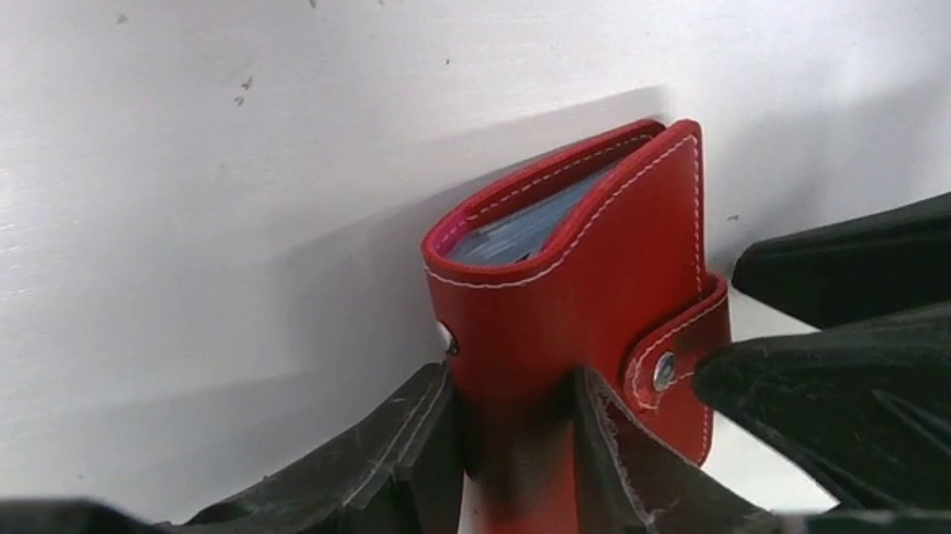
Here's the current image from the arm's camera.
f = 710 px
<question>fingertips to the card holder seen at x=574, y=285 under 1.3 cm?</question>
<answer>No.</answer>
